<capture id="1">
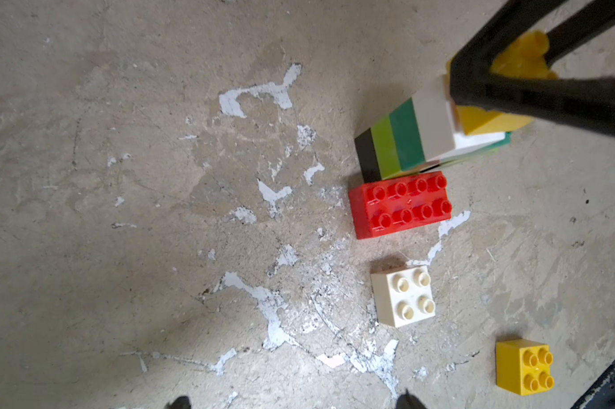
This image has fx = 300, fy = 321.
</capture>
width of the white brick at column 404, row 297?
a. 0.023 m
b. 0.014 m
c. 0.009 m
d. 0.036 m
d. 0.036 m
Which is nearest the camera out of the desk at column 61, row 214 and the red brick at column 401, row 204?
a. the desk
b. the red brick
a. the desk
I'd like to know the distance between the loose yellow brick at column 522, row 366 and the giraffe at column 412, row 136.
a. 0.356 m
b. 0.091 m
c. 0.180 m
c. 0.180 m
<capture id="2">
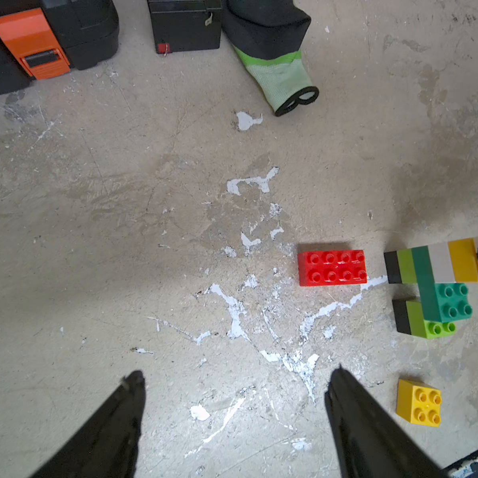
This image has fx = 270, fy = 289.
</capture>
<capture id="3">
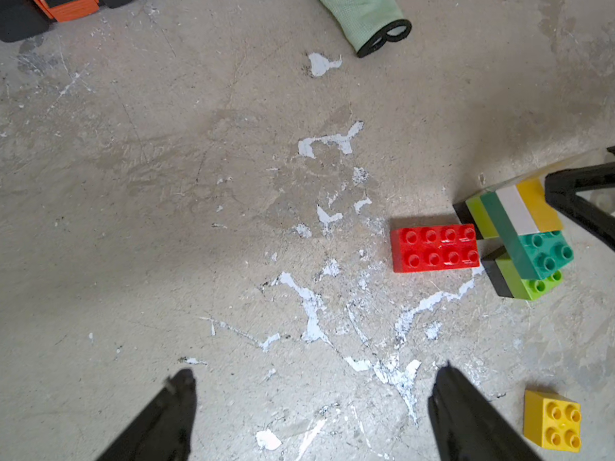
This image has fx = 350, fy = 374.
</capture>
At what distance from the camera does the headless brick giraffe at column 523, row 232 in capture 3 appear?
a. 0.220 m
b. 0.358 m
a. 0.220 m
